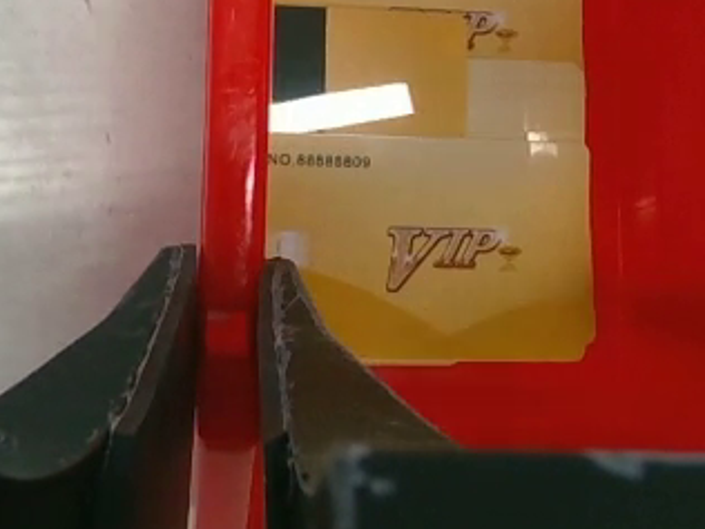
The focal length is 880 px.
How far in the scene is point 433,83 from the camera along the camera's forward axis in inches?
8.42

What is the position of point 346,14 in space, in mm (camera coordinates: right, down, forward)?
(-1, -60, 209)

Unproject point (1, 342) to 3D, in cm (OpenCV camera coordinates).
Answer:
(-7.9, 1.8, 19.3)

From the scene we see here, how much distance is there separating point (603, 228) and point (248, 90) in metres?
0.12

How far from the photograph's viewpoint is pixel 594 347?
224 millimetres

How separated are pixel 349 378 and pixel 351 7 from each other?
0.14 metres

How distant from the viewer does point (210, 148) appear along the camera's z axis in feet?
0.45

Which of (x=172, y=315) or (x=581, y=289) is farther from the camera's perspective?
(x=581, y=289)

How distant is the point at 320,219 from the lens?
0.680 feet

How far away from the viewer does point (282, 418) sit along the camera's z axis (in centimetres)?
8.3

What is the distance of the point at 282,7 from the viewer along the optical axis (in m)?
0.20

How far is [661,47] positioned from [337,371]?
0.15m

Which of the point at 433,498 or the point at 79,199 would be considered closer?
the point at 433,498

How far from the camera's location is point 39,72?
0.20 metres

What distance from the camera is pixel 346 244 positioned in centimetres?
20.9

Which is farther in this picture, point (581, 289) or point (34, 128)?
point (581, 289)

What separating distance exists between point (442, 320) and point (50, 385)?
0.14 meters

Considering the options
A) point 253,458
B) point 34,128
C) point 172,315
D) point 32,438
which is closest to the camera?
point 32,438

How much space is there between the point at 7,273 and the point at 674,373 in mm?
152

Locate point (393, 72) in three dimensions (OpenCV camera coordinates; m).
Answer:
(0.010, -0.046, 0.211)

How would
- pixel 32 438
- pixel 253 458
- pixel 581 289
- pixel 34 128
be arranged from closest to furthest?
pixel 32 438, pixel 253 458, pixel 34 128, pixel 581 289

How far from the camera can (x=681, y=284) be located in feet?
0.67

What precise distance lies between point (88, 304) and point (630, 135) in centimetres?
13.6
